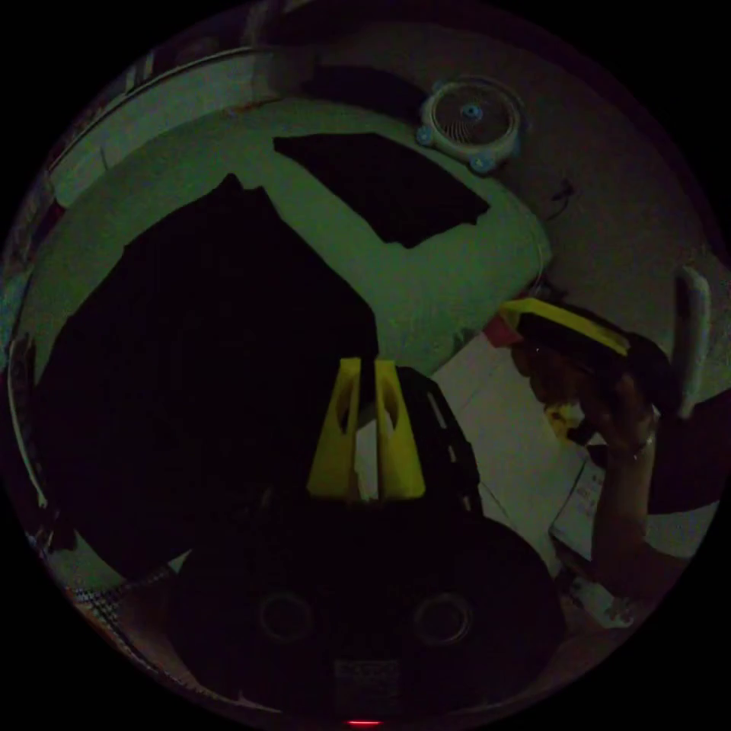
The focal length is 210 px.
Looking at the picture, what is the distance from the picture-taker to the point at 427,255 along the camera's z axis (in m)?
0.20
